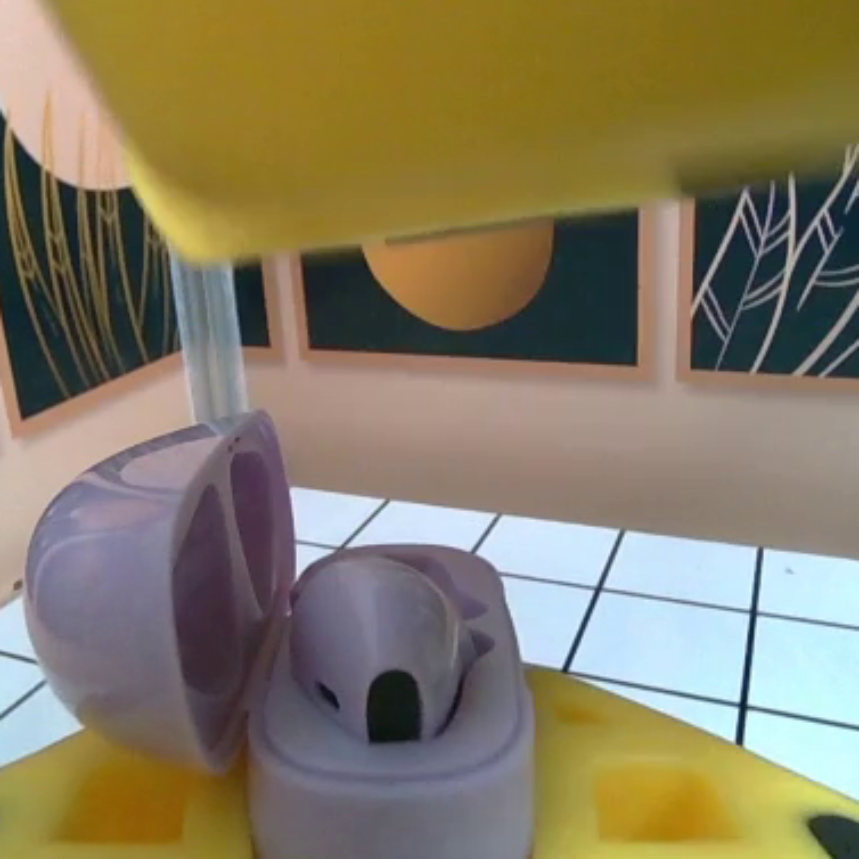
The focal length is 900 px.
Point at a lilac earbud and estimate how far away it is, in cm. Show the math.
Position in the image: (381, 648)
Edges: (292, 615), (461, 681)
Apparent size = sqrt((461 - 292)^2 + (681 - 615)^2) = 181 px
Actual size: about 1.3 cm
Distance from the camera = focal length * actual size / apparent size = 900 * 1.3 / 181 = 6.5 cm
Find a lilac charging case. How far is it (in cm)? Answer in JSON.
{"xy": [165, 598], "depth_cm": 5.7}
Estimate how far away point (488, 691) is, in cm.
6.4
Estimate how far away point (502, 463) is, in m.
0.808
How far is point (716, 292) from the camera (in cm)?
69.4
